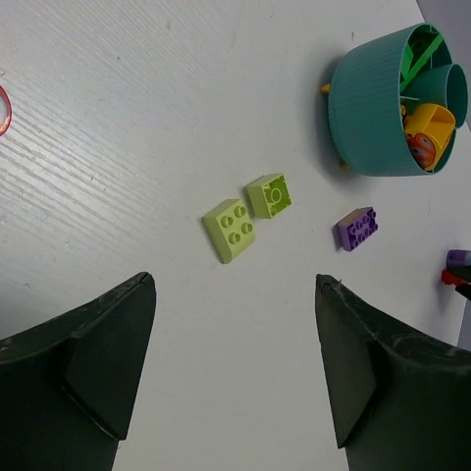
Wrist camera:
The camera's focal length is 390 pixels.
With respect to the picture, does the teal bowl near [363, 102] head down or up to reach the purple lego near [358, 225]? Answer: down
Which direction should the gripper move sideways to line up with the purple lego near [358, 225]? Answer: right
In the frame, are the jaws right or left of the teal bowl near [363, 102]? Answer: left
